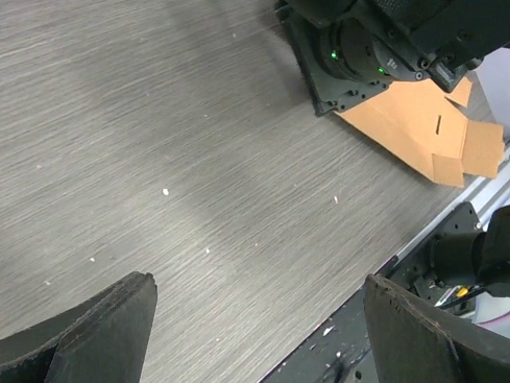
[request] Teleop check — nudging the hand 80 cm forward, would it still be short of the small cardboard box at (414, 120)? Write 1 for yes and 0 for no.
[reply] 0
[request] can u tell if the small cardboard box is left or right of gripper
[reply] right
